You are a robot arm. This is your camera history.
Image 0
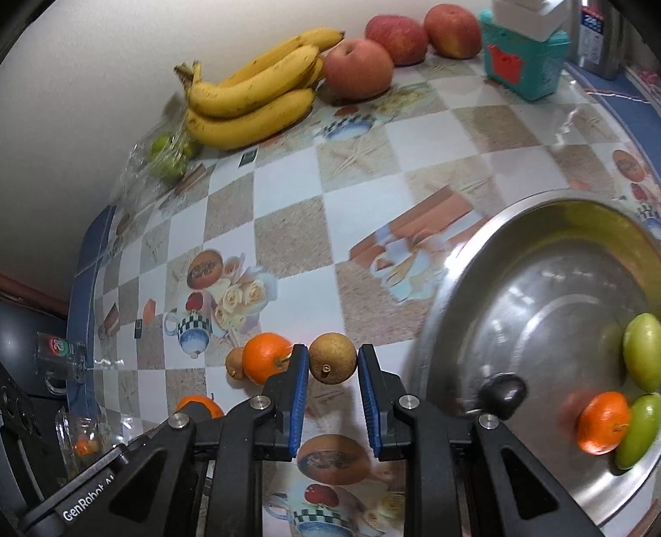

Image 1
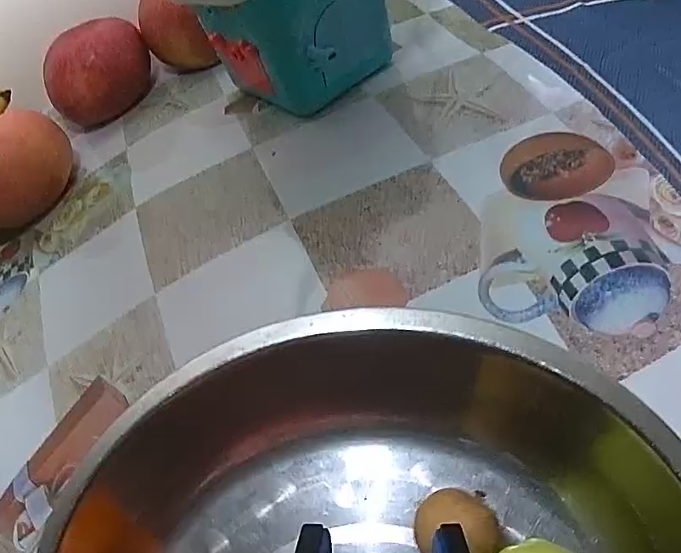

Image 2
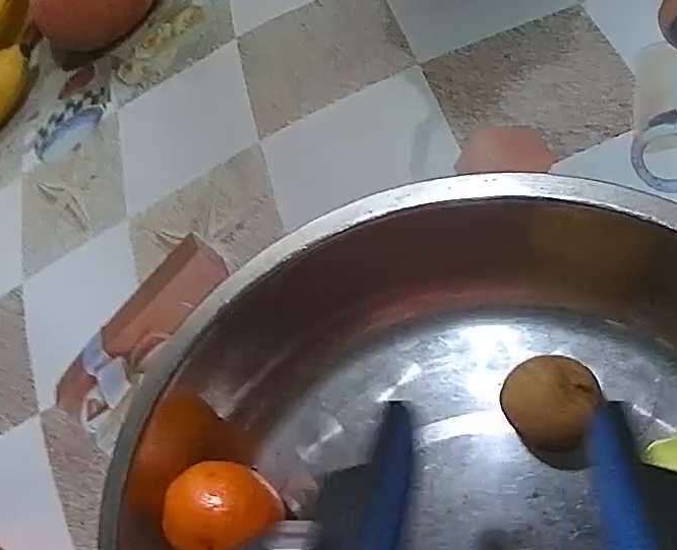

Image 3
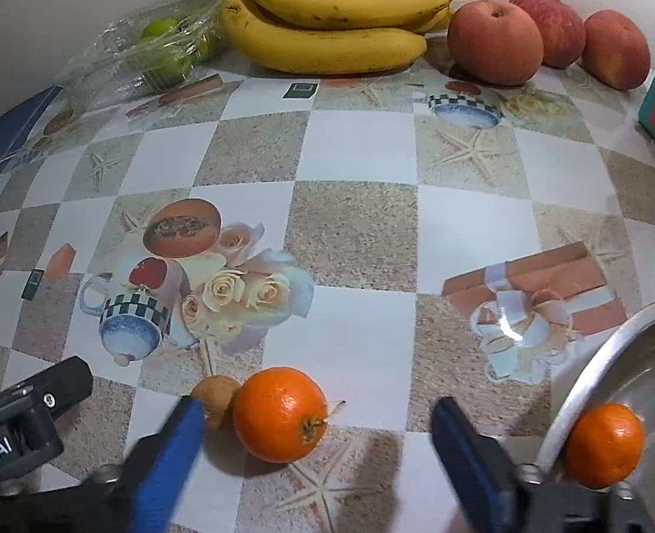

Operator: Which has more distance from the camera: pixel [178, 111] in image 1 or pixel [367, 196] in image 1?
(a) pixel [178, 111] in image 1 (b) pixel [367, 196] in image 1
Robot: a
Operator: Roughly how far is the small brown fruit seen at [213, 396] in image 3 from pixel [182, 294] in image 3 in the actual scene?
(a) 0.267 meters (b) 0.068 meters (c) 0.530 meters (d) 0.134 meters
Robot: b
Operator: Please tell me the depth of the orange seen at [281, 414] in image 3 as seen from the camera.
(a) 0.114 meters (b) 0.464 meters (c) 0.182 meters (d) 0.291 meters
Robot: a
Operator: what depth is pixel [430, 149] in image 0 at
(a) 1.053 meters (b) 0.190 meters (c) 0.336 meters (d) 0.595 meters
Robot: b
